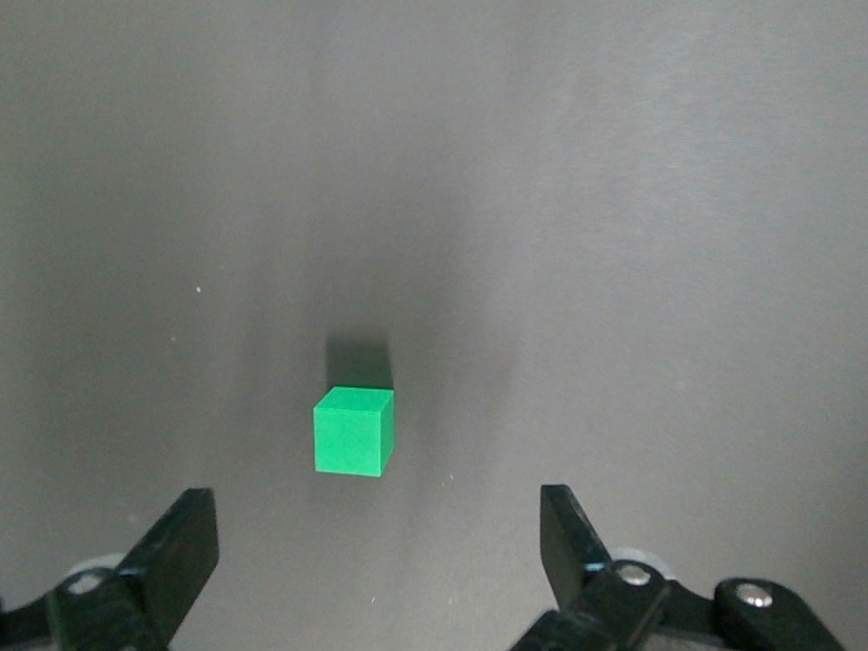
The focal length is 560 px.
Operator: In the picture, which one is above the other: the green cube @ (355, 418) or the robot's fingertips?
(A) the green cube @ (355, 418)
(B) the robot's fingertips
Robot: A
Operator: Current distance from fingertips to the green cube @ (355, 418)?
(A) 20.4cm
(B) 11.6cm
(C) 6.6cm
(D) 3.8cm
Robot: B
